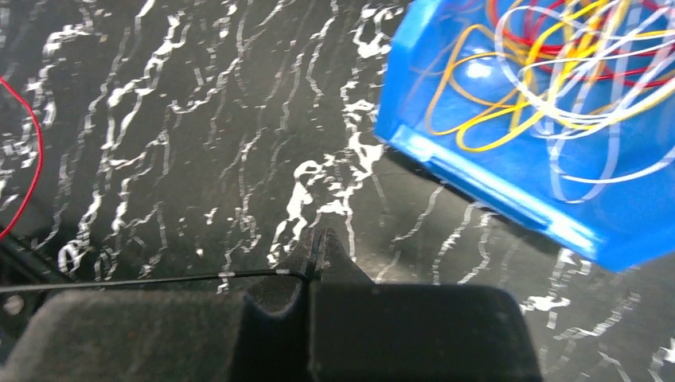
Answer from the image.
distance from camera to the spot at (317, 111)	283 mm
estimated 3D distance, the spot at (410, 274) to the spot at (388, 120)	123 mm
the spot at (194, 239) observed depth	311 mm
